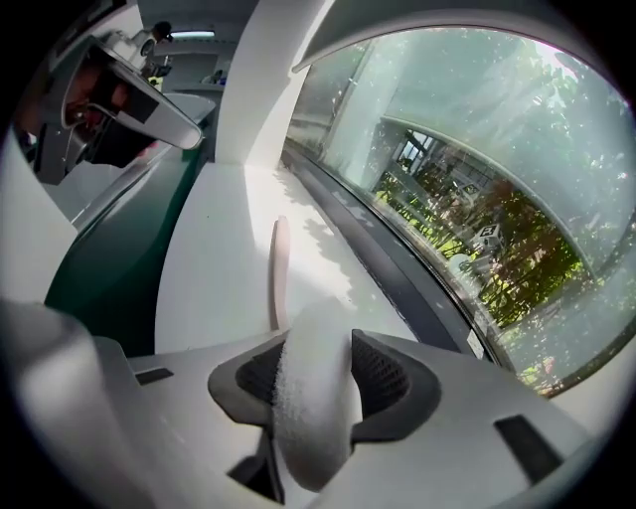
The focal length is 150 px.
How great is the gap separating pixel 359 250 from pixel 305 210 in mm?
152

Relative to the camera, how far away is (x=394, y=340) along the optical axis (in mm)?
81

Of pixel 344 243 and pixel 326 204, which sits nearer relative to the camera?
pixel 344 243

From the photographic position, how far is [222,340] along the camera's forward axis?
0.362 ft

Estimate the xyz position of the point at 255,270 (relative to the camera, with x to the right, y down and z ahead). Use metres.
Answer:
(-0.079, 0.021, 0.176)

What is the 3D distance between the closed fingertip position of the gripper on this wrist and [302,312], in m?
0.055

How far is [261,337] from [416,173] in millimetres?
602

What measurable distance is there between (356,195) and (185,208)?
0.374 m

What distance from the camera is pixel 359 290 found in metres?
0.213

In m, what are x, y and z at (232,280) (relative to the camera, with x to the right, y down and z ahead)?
(-0.100, 0.030, 0.155)

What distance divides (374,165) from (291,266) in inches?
23.27

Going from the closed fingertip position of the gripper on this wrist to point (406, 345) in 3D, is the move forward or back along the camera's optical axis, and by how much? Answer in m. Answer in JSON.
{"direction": "back", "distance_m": 0.034}

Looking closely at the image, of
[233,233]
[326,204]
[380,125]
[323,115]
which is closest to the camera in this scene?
[233,233]

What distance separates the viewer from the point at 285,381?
0.108m

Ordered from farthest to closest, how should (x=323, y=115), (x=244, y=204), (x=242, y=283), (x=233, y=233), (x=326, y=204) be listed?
(x=323, y=115) → (x=326, y=204) → (x=244, y=204) → (x=233, y=233) → (x=242, y=283)

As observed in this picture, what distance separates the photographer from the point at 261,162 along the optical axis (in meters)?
0.438

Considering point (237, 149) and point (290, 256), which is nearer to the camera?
point (290, 256)

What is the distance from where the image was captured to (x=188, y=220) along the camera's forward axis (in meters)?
0.189

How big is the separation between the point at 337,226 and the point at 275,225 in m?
0.129

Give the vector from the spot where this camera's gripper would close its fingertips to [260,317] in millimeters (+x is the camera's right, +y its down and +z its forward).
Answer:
(-53, 11, 33)

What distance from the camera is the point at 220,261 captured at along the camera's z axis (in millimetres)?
165

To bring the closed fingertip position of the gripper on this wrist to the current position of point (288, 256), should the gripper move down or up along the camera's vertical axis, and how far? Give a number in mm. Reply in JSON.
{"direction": "up", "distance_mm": 49}

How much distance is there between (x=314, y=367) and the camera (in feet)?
0.392

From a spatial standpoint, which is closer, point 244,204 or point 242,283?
point 242,283

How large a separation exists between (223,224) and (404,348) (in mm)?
264

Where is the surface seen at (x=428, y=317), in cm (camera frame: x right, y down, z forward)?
(14.5, 8.5, 16.7)

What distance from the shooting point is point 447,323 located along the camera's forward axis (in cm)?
15.4
